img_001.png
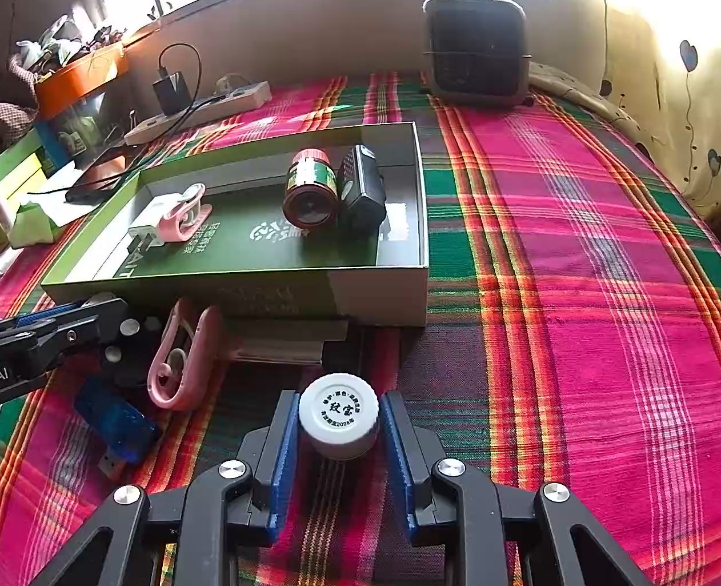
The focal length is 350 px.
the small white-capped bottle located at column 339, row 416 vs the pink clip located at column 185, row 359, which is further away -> pink clip
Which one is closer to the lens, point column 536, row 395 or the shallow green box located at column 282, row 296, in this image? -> point column 536, row 395
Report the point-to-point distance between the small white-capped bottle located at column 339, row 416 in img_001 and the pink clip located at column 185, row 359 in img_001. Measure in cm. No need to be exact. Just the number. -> 7
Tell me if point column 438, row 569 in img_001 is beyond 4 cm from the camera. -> Yes.
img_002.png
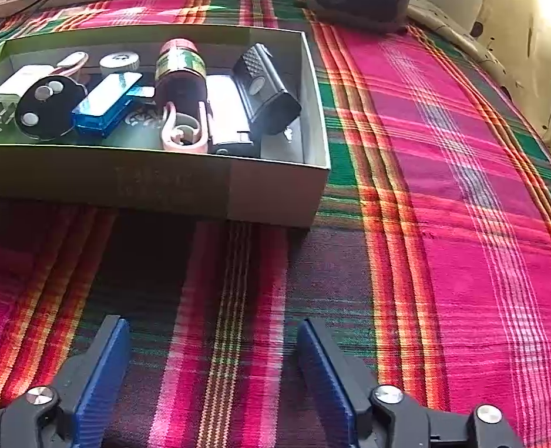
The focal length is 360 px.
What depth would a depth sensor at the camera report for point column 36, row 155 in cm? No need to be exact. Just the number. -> 12
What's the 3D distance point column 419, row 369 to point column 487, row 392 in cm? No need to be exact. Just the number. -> 4
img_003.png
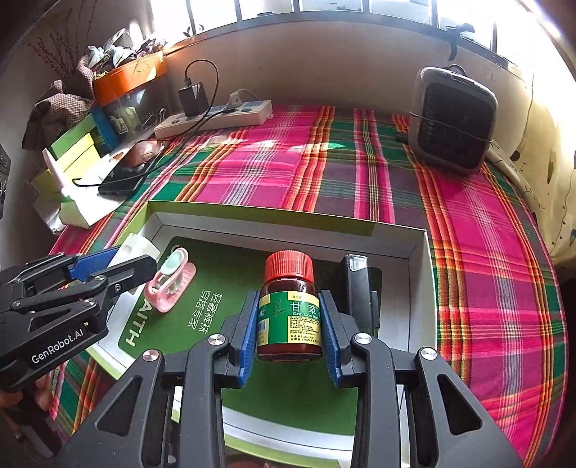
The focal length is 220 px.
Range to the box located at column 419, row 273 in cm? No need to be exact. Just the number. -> 13
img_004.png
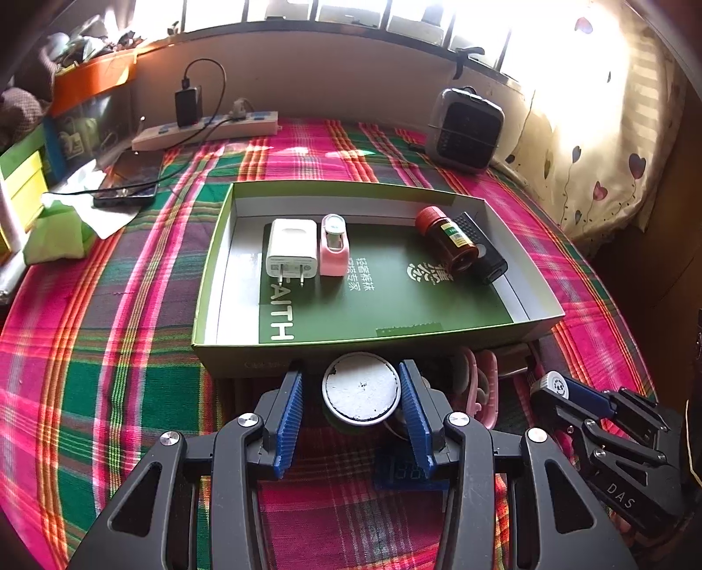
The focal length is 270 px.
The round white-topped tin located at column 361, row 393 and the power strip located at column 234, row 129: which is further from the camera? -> power strip
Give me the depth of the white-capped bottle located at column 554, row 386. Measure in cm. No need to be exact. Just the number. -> 14
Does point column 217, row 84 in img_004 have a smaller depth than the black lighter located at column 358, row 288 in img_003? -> No.
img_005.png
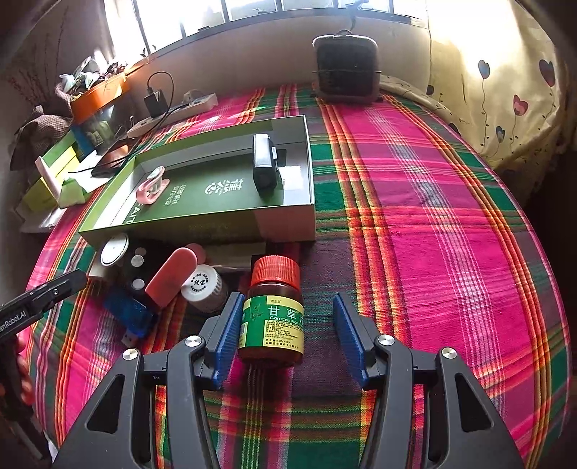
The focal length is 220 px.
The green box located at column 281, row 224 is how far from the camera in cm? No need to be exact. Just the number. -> 14
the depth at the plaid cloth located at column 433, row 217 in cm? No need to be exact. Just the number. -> 15
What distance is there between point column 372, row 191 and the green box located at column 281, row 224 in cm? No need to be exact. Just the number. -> 9
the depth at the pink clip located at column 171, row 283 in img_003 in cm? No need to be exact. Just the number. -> 14
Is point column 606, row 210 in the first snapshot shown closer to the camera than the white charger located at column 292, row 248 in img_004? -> No.
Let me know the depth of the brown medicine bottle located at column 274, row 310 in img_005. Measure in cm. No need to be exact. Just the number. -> 10
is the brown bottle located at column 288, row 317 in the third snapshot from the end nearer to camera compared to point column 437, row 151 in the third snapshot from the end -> Yes.
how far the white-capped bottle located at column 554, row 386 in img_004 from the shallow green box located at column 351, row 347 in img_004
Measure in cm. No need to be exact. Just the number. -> 14
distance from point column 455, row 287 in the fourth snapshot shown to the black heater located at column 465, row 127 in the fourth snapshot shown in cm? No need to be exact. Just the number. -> 30
